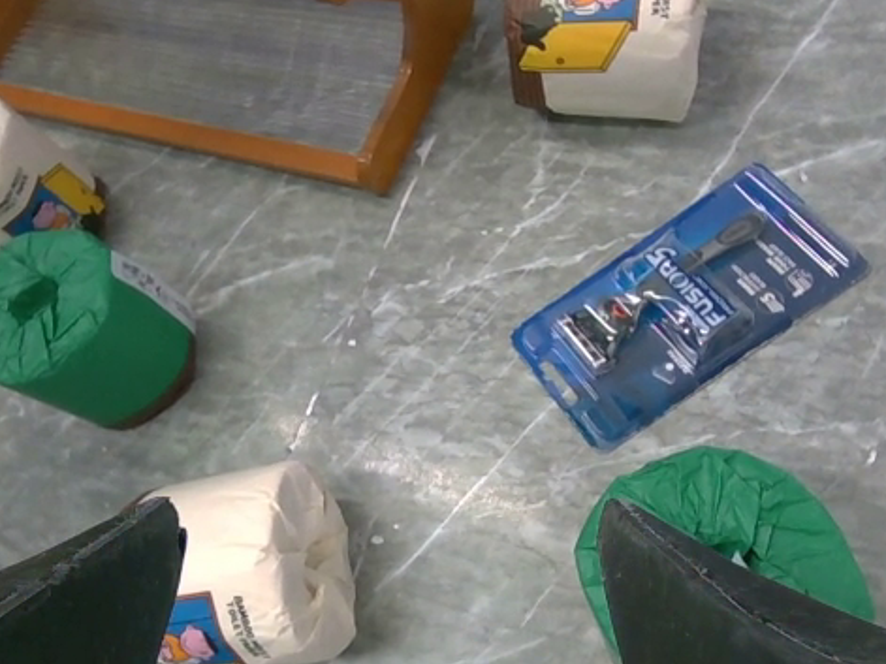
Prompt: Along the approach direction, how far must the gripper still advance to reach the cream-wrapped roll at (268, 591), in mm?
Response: 94 millimetres.

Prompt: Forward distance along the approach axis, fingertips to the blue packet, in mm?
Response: 289 millimetres.

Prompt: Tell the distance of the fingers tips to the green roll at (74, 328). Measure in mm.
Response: 379 millimetres.

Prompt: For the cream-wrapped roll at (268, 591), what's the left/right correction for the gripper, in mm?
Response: Left: 69 millimetres.

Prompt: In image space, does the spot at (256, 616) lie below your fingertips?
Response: Yes.

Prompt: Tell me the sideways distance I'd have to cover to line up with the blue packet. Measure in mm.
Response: Right: 201 millimetres.

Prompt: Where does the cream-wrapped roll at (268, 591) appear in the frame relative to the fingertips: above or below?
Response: Below.

